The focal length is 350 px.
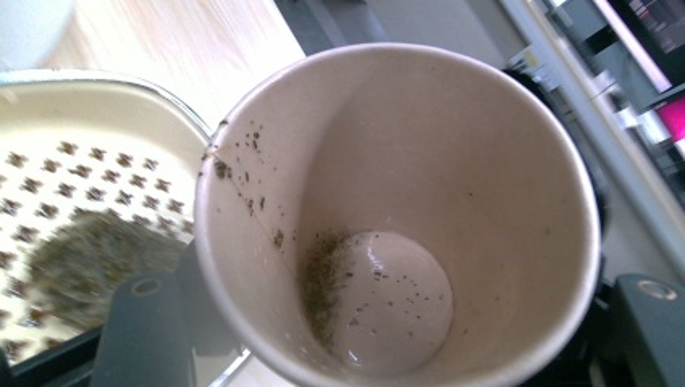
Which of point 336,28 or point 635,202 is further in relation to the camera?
point 336,28

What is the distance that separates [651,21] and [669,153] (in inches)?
16.21

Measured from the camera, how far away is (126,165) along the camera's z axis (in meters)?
0.170

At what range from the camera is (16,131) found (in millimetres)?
145

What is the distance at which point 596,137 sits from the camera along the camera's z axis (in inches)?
44.78

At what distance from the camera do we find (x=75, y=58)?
282 mm

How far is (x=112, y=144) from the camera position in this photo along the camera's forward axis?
17.0cm

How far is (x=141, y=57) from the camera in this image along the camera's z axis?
318 millimetres

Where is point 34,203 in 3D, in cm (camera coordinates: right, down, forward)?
(-12.6, 0.5, 14.3)

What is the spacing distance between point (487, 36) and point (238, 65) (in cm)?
123.2

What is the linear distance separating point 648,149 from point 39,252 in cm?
151.6

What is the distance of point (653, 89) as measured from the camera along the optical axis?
107.4cm

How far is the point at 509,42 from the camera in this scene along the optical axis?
126.8 cm

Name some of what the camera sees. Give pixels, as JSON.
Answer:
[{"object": "paper cup", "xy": [395, 210]}]

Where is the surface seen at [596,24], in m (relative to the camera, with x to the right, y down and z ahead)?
(0.826, -0.546, 1.129)

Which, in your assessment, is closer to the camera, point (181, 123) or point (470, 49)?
point (181, 123)

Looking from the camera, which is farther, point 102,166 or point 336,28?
point 336,28

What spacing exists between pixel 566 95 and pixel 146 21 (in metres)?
1.243
